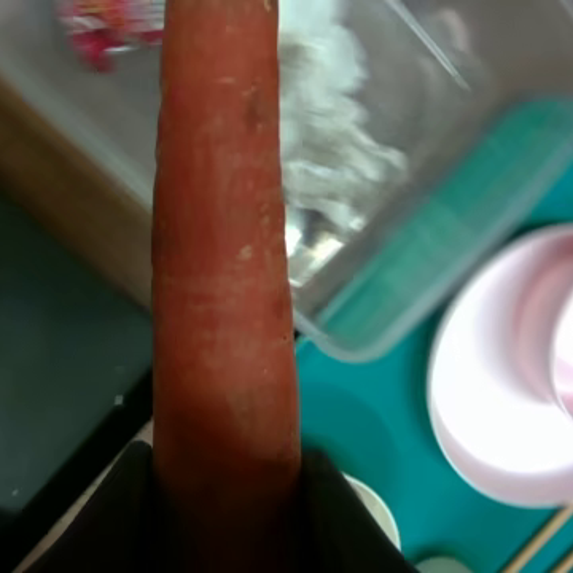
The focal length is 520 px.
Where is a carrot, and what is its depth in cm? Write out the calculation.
Pixel: (228, 438)
Edge pixels: (153, 275), (286, 274)
Size in pixels = √((286 − 153)² + (275 − 274)²) = 133 px
Actual size ≈ 2.1 cm
Distance = focal length × actual size ÷ size in pixels = 520 × 2.1 ÷ 133 = 8.2 cm
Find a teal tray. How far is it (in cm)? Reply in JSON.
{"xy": [365, 422], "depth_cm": 33.8}
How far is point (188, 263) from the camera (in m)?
0.080
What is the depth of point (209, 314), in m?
0.079
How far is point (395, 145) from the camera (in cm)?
30.5
